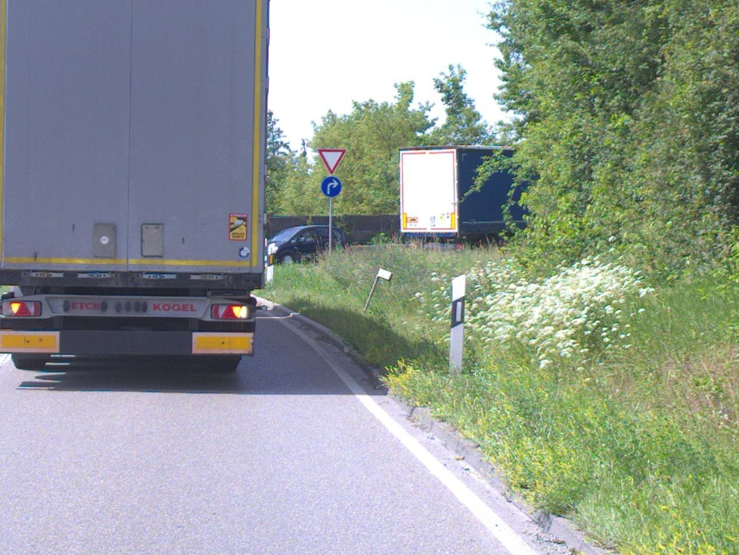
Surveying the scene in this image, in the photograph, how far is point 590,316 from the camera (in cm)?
2216

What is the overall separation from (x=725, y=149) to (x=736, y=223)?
3.02 ft

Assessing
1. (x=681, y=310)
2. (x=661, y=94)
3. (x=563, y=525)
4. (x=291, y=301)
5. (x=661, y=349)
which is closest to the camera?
(x=563, y=525)

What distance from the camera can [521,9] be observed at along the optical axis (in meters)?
40.7

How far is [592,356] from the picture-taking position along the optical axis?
2161 cm

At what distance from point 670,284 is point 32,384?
334 inches

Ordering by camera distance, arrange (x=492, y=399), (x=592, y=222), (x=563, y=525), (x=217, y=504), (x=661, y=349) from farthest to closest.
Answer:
(x=592, y=222) > (x=661, y=349) > (x=492, y=399) > (x=217, y=504) > (x=563, y=525)

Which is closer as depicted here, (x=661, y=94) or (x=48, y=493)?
(x=48, y=493)

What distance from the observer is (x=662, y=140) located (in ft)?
95.5

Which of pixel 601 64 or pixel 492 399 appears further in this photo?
pixel 601 64

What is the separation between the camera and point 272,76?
18.2m

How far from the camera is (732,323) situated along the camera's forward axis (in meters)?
19.7

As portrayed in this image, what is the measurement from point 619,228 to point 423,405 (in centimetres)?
1569

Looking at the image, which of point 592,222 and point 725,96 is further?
point 592,222

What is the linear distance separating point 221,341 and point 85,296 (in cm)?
281

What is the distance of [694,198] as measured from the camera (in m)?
25.0

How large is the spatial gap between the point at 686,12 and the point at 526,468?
16424mm

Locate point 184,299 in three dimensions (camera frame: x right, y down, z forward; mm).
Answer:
(-2006, 235, 21998)

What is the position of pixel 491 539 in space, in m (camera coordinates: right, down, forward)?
(0.62, 1.31, 10.28)

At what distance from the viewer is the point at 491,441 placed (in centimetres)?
1351

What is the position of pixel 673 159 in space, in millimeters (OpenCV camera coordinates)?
(3985, -1539, 26627)

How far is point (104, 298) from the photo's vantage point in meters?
21.9

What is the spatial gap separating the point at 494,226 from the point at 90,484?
186 ft
